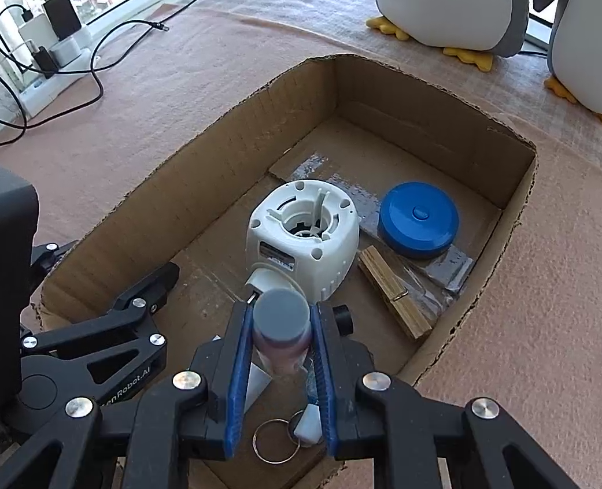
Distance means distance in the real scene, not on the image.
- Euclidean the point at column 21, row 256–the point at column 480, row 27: 399 mm
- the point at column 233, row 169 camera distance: 233 mm
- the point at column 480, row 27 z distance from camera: 280 mm
